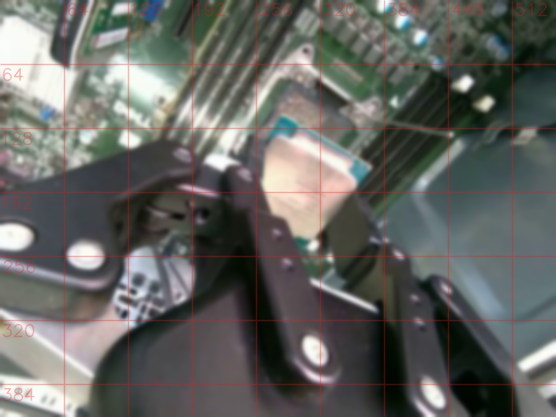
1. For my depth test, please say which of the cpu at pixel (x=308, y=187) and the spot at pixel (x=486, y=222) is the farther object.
The spot at pixel (x=486, y=222).
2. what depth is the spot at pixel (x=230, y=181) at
0.105 metres.
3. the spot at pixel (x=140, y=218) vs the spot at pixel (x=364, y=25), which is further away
The spot at pixel (x=364, y=25).
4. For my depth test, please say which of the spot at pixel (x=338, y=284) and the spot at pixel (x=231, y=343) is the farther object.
The spot at pixel (x=338, y=284).
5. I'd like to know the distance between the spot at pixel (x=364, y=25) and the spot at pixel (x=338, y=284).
0.186 metres.
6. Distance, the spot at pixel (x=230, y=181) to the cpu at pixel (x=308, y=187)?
0.051 metres.
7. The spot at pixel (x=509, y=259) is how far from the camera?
0.167 metres.
